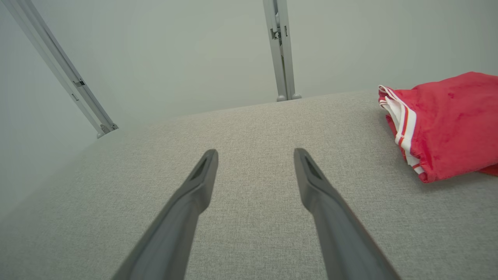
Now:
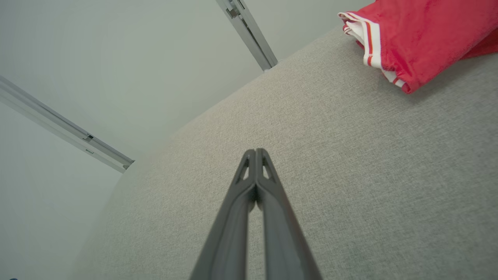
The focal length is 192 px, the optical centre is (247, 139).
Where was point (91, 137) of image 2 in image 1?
[82, 84]
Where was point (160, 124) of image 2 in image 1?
[158, 101]
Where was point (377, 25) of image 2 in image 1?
[414, 113]
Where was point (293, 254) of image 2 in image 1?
on the gripper
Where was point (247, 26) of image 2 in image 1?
[282, 53]
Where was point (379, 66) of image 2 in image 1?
[407, 149]
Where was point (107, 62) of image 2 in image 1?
[136, 22]
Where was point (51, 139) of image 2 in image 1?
[41, 69]
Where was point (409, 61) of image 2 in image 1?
[434, 156]
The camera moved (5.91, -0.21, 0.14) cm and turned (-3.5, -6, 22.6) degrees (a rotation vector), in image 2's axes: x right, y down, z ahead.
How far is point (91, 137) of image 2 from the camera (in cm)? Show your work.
Match in image 1: (82, 84)
Lens distortion: too large to triangulate
Estimated depth ≈ 105.1 cm
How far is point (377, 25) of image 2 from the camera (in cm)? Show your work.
Match in image 1: (414, 113)
Lens distortion: small
Without the rotation = (414, 113) rotated by (3.5, 6, -22.6) degrees = (428, 23)
Disparity in x = 428 − 377 = 51 px
Pixels from centre = 428 − 247 = 181 px
Depth = (focal length × move right − pixels from centre × move ahead) / disparity = (192 × 5.91 − 181 × 0.14) / 51 = (1134.72 − 25.34) / 51 = 1109.38 / 51 = 21.8 cm
